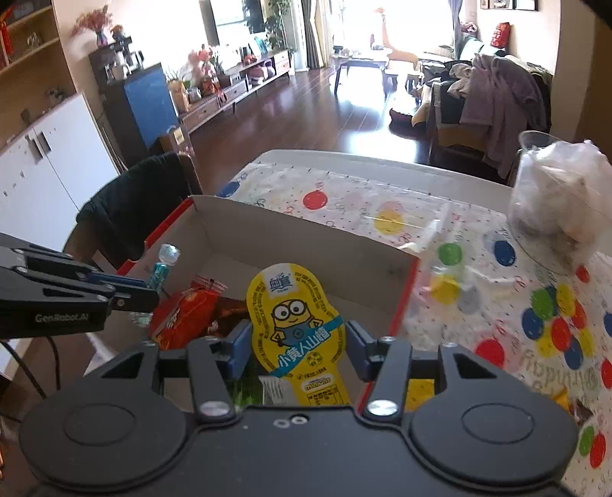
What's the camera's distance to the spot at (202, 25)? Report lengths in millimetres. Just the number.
2197
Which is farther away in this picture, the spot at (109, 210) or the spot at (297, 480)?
spot at (109, 210)
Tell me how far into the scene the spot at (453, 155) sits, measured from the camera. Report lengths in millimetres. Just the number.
1689
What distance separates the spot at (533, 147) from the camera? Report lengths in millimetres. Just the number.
304
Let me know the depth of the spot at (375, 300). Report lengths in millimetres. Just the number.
309
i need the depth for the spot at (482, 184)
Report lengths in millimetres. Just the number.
466
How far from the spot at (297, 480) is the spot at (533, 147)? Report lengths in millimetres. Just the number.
496
